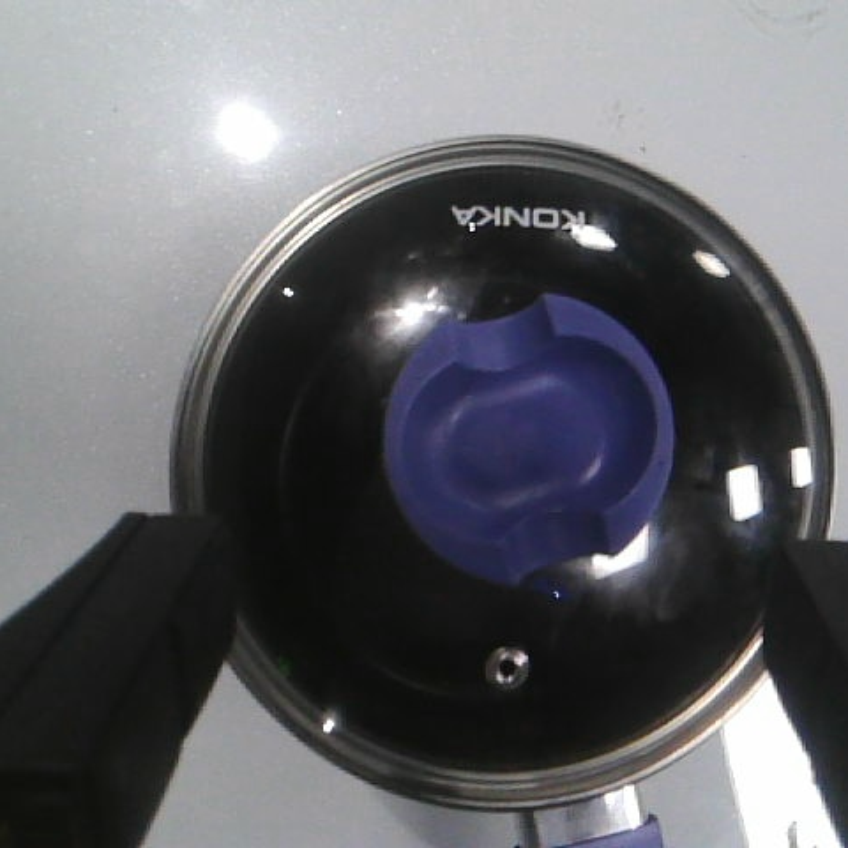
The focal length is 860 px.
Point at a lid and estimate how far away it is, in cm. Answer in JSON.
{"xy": [502, 416], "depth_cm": 18.6}
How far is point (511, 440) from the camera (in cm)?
18.5
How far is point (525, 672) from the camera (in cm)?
21.4
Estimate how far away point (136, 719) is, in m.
0.076
